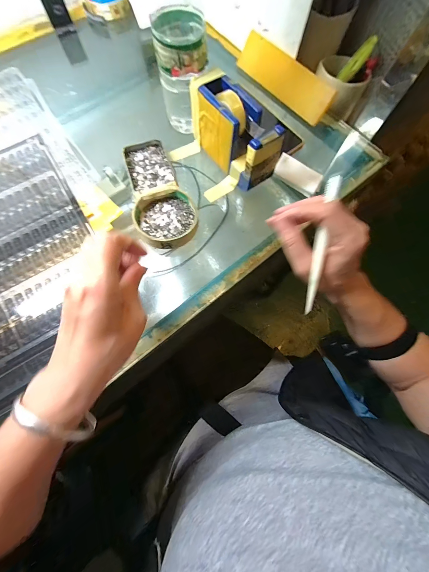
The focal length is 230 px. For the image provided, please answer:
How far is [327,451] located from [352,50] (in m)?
0.60

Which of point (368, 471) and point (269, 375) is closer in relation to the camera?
point (368, 471)

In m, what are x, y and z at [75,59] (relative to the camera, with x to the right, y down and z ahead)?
(-0.295, -0.481, 0.496)

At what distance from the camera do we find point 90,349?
167 millimetres

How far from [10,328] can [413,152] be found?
2.451 feet

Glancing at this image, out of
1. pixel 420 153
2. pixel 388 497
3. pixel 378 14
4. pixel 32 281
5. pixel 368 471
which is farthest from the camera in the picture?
pixel 420 153

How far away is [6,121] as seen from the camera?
14.28 inches

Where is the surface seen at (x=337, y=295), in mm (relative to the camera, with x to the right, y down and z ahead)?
(142, 11, 272)

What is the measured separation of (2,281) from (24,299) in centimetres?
3.8

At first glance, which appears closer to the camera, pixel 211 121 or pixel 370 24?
pixel 211 121

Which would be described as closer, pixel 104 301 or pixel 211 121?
pixel 104 301

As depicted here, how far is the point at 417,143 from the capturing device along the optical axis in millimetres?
452

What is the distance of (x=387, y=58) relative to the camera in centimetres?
36.4

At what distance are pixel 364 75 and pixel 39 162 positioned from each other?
51.4 cm

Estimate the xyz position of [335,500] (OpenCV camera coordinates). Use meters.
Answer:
(0.091, 0.162, 0.177)

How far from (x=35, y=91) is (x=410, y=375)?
700 mm

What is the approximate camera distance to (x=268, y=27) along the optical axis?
376 millimetres

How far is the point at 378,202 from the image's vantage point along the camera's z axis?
0.63 m

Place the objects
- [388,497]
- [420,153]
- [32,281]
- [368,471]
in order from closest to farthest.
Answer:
[388,497] < [368,471] < [32,281] < [420,153]

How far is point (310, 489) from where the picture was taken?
18.7 centimetres

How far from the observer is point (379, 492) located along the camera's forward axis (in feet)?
0.55

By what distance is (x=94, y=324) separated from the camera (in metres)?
0.17

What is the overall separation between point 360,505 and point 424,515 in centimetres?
3.6
